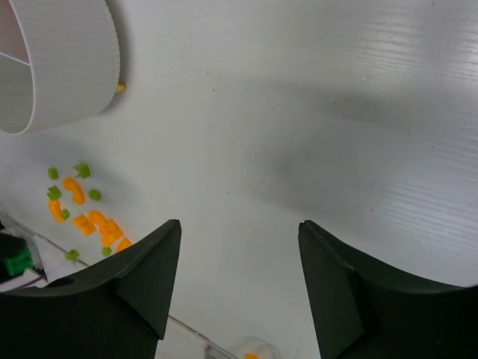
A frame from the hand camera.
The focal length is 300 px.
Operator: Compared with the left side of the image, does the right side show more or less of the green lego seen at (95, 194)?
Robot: Less
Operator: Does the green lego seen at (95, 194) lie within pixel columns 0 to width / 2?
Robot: Yes
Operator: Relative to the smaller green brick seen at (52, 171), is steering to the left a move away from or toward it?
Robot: Toward
